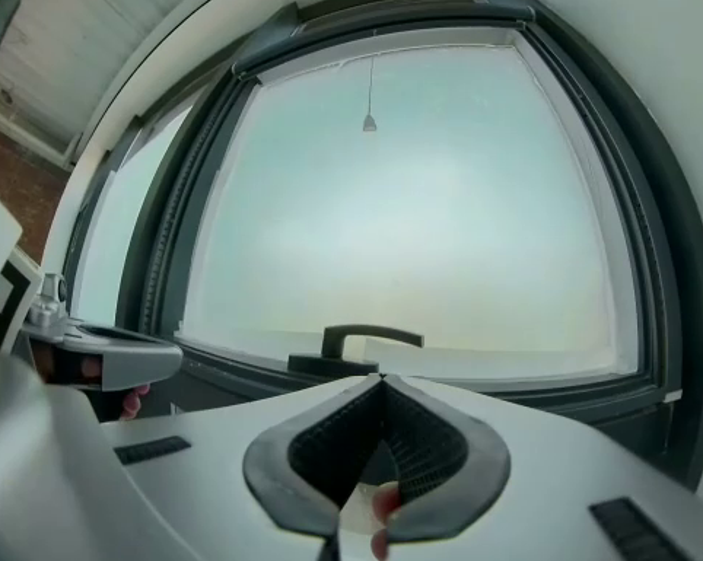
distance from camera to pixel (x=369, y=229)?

12.8 inches.

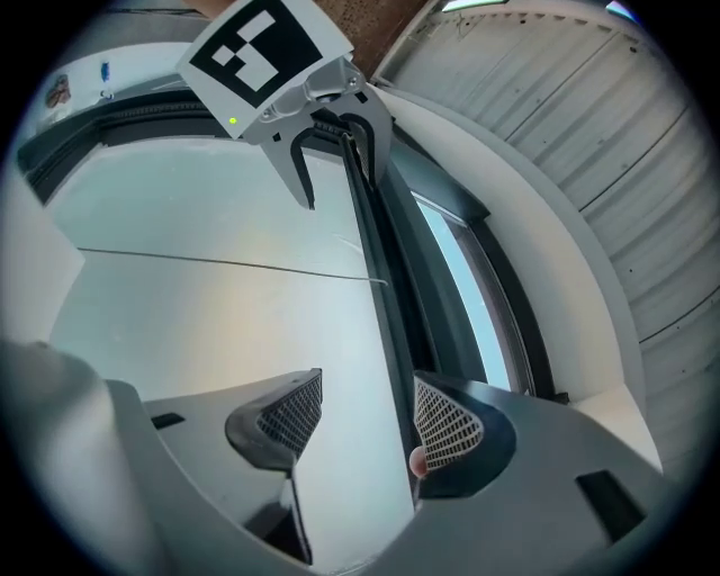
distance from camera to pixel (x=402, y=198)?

8.0 inches.

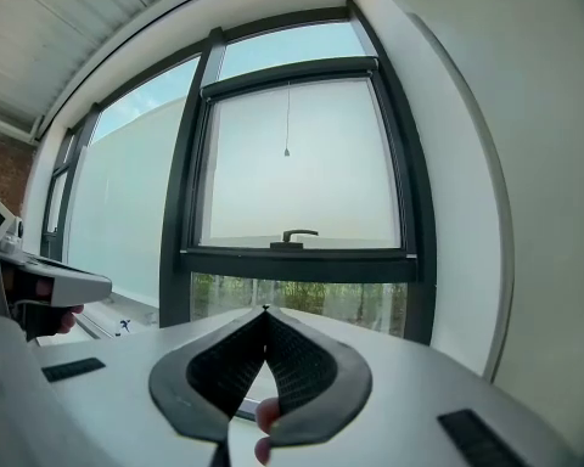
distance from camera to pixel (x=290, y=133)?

28.2 inches.

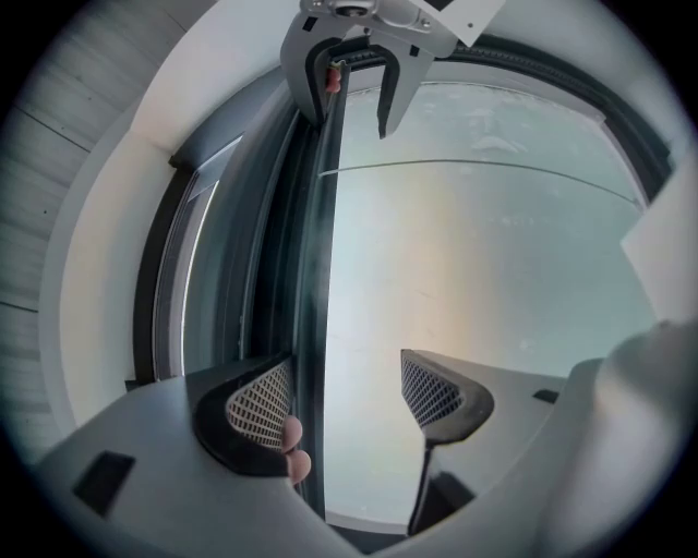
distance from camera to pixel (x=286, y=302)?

3.4 inches.

